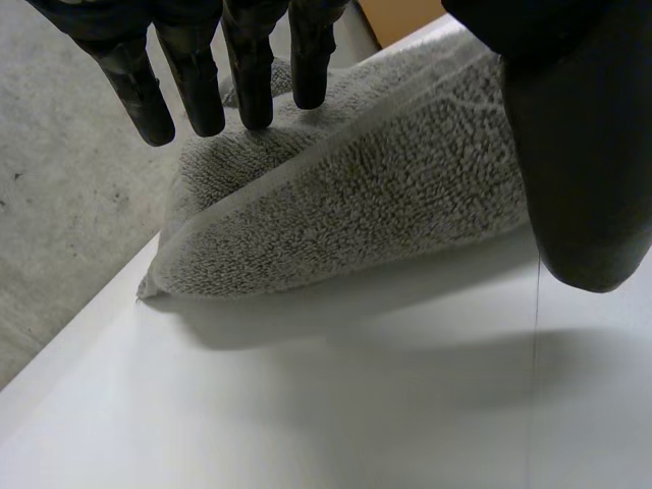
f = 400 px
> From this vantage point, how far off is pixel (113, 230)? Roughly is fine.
Approx. 57 centimeters.
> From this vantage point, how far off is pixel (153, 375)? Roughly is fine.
Approx. 27 centimeters.
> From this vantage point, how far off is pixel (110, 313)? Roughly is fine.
Approx. 44 centimeters.
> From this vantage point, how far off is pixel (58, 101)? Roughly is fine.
Approx. 54 centimeters.
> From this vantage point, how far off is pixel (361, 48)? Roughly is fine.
Approx. 120 centimeters.
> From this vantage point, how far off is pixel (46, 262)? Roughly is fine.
Approx. 50 centimeters.
